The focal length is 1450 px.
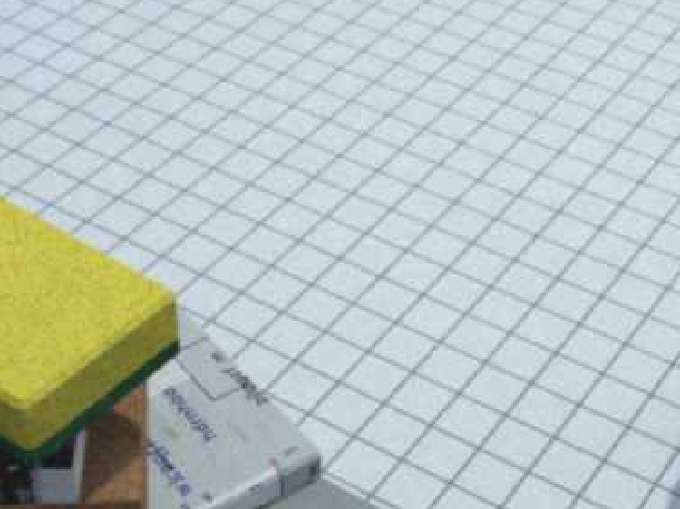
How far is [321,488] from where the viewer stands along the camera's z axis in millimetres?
520

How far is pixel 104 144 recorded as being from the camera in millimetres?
876

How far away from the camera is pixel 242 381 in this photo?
546 millimetres

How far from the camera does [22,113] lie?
90.0cm

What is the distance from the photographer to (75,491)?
458mm

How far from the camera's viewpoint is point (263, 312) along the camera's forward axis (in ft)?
2.498

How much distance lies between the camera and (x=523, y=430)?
69.7 centimetres

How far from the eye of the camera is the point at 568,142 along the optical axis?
2.905ft
